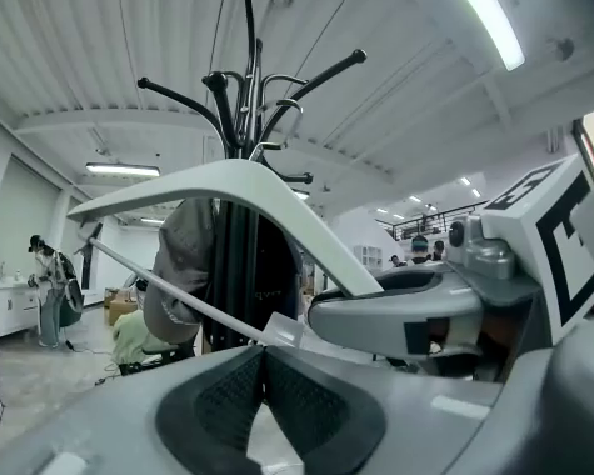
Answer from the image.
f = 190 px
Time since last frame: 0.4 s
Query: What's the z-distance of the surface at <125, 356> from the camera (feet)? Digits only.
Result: 2.9
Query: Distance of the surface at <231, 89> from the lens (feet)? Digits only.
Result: 5.6
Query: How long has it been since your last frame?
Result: It has been 0.4 s since my last frame.
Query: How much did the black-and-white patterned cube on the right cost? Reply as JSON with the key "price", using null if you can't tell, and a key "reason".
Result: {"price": null, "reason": "The photo doesn't show what the cube cost."}
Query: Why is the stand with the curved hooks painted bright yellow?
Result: The stand with the curved hooks is black, not bright yellow.
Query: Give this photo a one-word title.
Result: Workshop
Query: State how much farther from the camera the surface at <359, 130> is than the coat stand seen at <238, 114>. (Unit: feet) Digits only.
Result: 6.5
